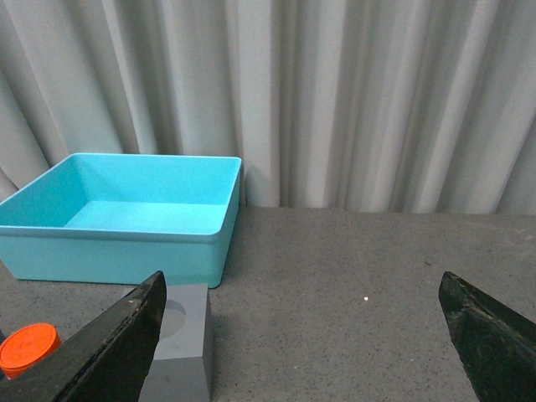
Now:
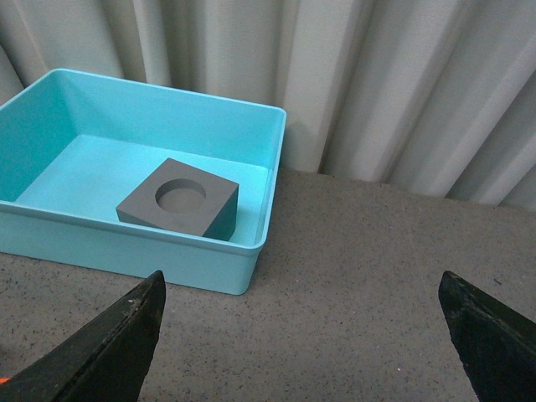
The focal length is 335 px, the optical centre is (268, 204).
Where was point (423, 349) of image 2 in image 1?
[360, 313]
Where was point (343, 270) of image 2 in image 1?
[297, 268]
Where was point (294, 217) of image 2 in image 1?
[258, 237]
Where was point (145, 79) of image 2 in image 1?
[138, 152]
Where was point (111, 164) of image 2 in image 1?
[115, 217]
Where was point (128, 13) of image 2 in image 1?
[124, 109]
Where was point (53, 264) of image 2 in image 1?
[69, 284]
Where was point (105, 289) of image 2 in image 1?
[109, 296]
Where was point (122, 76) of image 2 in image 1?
[121, 152]
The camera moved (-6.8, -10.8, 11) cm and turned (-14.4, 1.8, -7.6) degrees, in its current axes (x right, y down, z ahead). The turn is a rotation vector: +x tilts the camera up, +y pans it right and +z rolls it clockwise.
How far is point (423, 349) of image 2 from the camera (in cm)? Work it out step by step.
Match in image 1: (360, 313)
Lens distortion: small
With the camera's turn undone = (360, 313) rotated by (14.4, -1.8, 7.6) degrees = (335, 235)
Disparity in y = 235 - 349 = -114 px
Pixels from centre = 235 - 204 = 31 px
Depth = (focal length * move down - pixels from centre * move ahead) / disparity = (335 * (-10.8) - 31 * 11) / (-114) = (-3618 - 341) / (-114) = -3959 / (-114) = 34.7 cm
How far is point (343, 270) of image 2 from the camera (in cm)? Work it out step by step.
Match in image 1: (297, 268)
Lens distortion: small
With the camera's turn undone = (297, 268) rotated by (14.4, -1.8, 7.6) degrees = (283, 186)
Disparity in y = 186 - 270 = -84 px
Pixels from centre = 186 - 204 = -18 px
Depth = (focal length * move down - pixels from centre * move ahead) / disparity = (335 * (-10.8) - (-18) * 11) / (-84) = (-3618 - (-198)) / (-84) = -3420 / (-84) = 40.7 cm
